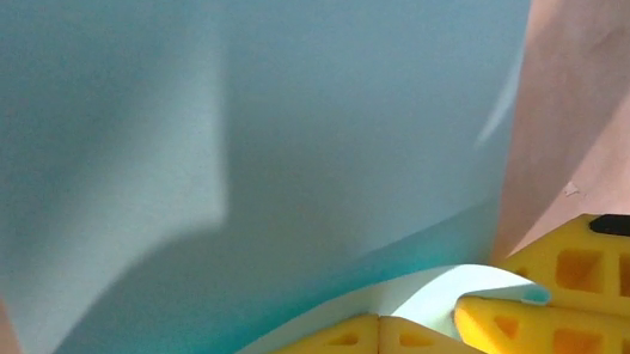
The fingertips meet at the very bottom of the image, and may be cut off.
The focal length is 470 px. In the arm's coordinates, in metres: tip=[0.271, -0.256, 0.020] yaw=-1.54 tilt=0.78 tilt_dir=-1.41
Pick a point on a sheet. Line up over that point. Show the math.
Sheet: pixel (263, 117)
Going straight down, the gripper lands at: (359, 327)
Gap right in the image: about -0.019 m
Gap up in the image: about 0.048 m
Image right, in the arm's axes = (cos(yaw), sin(yaw)) = (cos(-1.54), sin(-1.54)) = (0.031, -1.000)
Image up, in the arm's axes = (-sin(yaw), cos(yaw)) = (1.000, 0.031)
Move = gap right * image right + gap up * image up = -0.019 * (0.031, -1.000) + 0.048 * (1.000, 0.031) = (0.047, 0.020) m
Goal = tip + move = (0.271, -0.256) + (0.047, 0.020) = (0.318, -0.236) m
Distance to move = sqrt(0.047^2 + 0.020^2) = 0.051 m
Lined up to begin with (within 0.02 m)? 0.051 >= 0.02, so no
